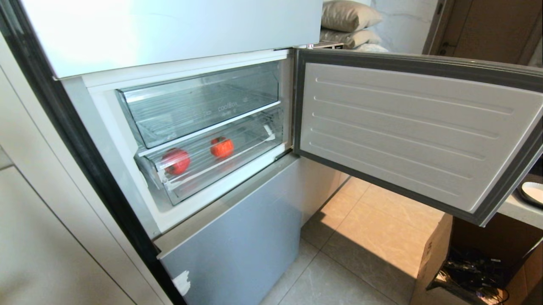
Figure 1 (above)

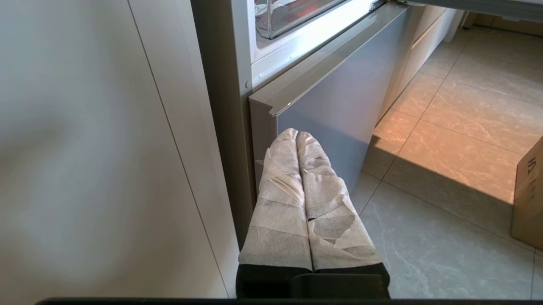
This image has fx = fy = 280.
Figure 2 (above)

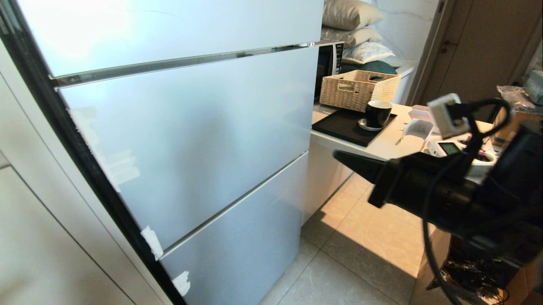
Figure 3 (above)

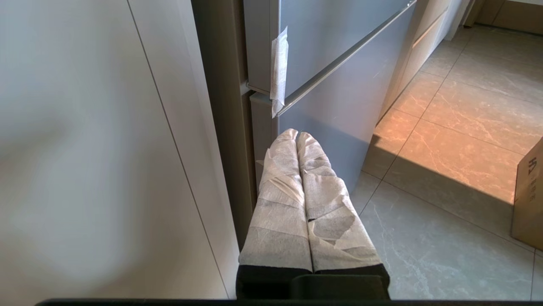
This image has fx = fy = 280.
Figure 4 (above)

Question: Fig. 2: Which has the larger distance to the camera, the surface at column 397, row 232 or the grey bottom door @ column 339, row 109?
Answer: The surface at column 397, row 232 is further.

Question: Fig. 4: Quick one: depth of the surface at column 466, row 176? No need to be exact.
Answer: Roughly 130cm from the viewpoint.

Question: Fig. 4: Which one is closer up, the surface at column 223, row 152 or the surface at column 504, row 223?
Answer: That's the surface at column 223, row 152.

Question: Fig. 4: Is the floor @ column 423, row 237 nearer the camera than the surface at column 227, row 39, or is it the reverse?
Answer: Pretty sure it's the surface at column 227, row 39.

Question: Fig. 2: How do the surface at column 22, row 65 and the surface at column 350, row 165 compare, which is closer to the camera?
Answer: The surface at column 22, row 65 is nearer the lens.

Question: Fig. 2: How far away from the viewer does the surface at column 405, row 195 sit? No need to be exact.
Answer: I'd estimate 123cm.

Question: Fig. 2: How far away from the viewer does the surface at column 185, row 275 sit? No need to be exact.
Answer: Somewhere near 53cm.

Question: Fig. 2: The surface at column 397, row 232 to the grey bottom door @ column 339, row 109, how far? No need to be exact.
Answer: Around 77cm.

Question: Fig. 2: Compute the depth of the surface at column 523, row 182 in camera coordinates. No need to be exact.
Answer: Roughly 120cm.

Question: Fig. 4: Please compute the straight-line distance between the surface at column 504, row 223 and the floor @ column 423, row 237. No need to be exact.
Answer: Straight line: 35cm.

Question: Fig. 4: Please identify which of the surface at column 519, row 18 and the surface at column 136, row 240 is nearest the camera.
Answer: Closer: the surface at column 136, row 240

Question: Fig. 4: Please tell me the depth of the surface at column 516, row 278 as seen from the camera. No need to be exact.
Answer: About 97cm from the camera.

